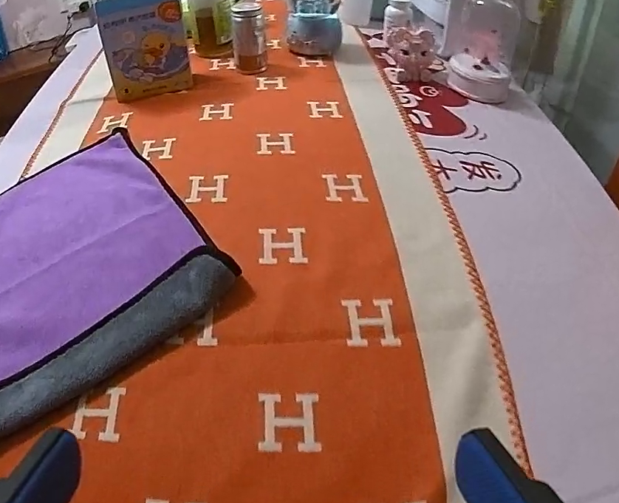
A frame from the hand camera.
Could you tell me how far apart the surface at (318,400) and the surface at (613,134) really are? It's about 671 mm.
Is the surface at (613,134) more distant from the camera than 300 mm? Yes.
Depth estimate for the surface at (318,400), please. 320 mm from the camera.
